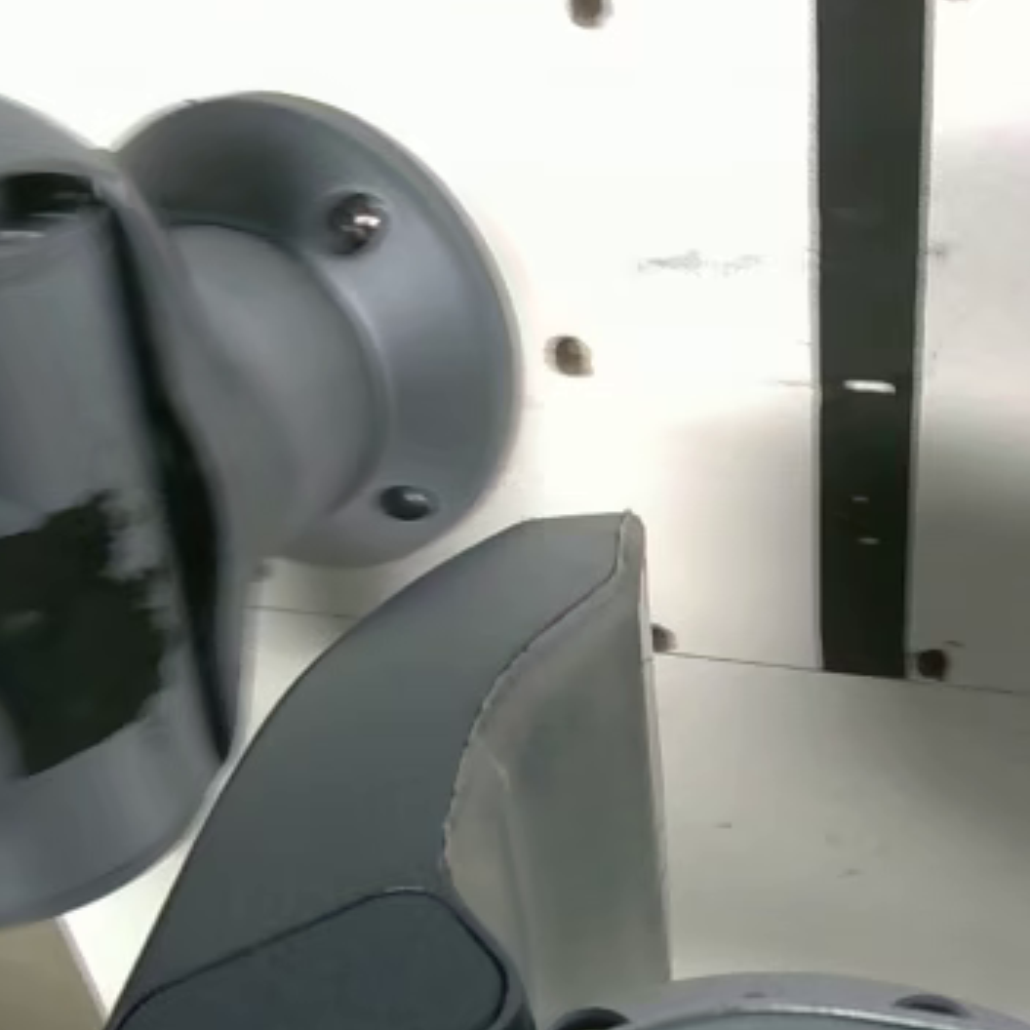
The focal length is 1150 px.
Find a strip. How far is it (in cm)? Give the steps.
Position in the image: (870, 308)
Opposite edges: (817, 302), (920, 302)
Size in pixels = 920 - 817 = 103 px
True size ≈ 1.9 cm
Distance = focal length * true size / size in pixels = 1150 * 1.9 / 103 = 21.2 cm
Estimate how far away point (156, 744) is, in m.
0.187
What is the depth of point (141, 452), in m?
0.169
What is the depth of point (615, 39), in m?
0.206
